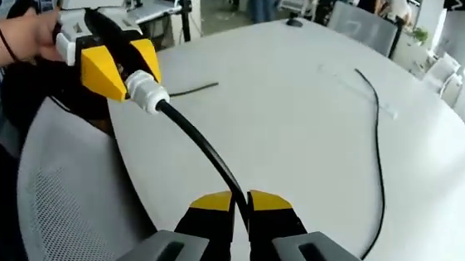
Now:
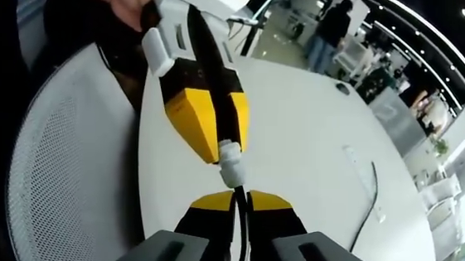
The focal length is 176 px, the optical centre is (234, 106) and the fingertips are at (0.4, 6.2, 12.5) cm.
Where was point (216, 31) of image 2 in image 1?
[113, 15]
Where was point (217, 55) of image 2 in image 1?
[115, 27]
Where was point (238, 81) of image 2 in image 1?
[139, 34]
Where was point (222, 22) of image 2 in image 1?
[118, 8]
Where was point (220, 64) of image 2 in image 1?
[119, 30]
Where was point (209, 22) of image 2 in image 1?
[105, 12]
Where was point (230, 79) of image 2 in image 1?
[130, 35]
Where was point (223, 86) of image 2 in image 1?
[122, 41]
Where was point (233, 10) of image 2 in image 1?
out of view
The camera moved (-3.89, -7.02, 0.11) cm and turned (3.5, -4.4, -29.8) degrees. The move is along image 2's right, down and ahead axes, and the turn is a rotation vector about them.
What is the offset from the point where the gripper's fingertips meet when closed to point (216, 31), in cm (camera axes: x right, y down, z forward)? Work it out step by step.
Match in image 1: (113, 15)
Lens distortion: too large to triangulate
Depth by eye ~ 15.0 cm
Right of the camera ~ -1.7 cm
Down from the camera ~ -6.9 cm
Offset = (right, down, depth) - fingertips = (-1.7, -6.9, 15.0) - (0.4, 6.2, 12.5) = (-2.1, -13.1, 2.5) cm
Between the fingers? no
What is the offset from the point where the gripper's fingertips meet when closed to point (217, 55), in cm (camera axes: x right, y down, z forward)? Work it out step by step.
Match in image 1: (115, 27)
Lens distortion: too large to triangulate
Depth by eye ~ 14.0 cm
Right of the camera ~ -1.4 cm
Down from the camera ~ -4.2 cm
Offset = (right, down, depth) - fingertips = (-1.4, -4.2, 14.0) - (0.4, 6.2, 12.5) = (-1.8, -10.4, 1.5) cm
Between the fingers? no
